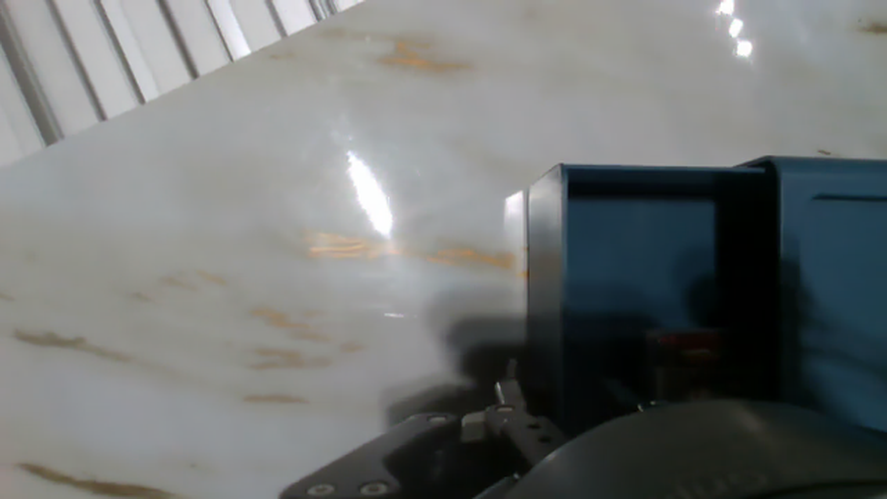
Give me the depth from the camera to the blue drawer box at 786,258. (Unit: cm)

Its depth is about 23.4 cm.

